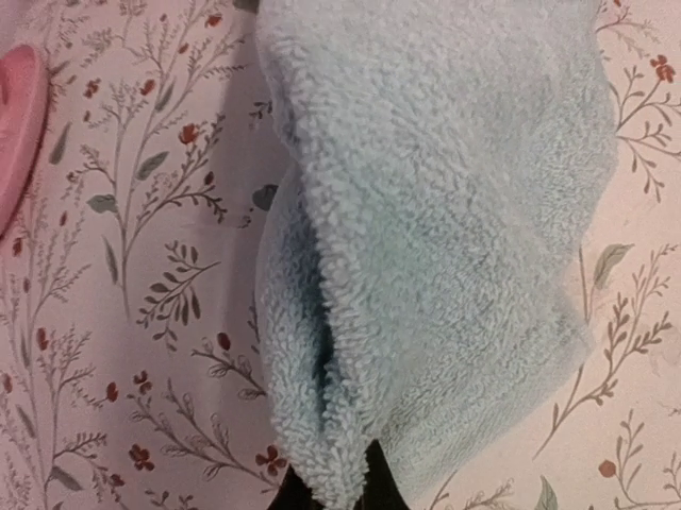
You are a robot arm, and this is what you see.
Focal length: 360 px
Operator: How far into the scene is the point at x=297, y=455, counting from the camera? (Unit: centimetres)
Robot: 7.2 centimetres.
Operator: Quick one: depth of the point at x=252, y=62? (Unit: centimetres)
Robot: 16.6 centimetres.
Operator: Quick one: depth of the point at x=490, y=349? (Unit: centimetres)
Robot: 12.4 centimetres.
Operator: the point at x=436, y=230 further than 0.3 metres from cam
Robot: No.
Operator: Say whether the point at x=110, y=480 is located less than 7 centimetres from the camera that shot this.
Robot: No.
